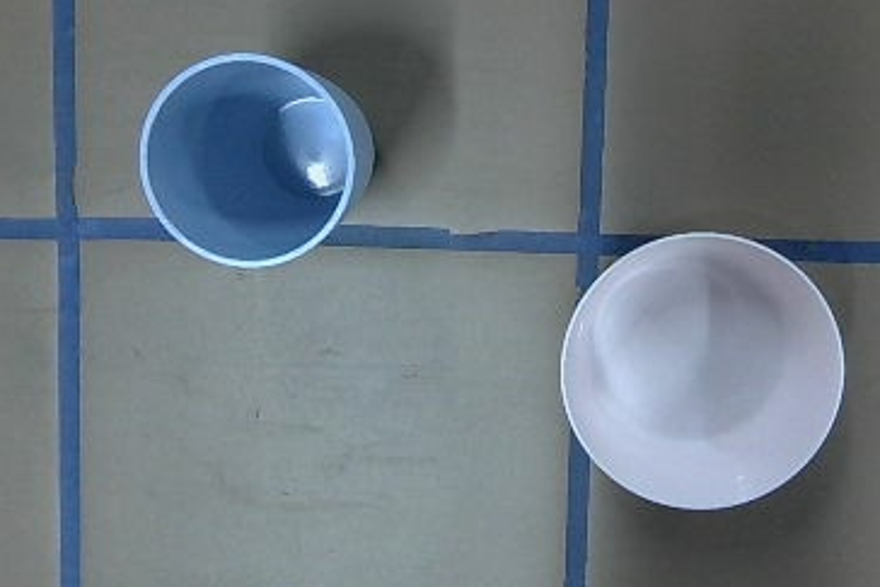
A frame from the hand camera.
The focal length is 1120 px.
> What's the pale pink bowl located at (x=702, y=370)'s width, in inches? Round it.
I'd estimate 5 in.
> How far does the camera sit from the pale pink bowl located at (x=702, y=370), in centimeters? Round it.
About 52 cm.
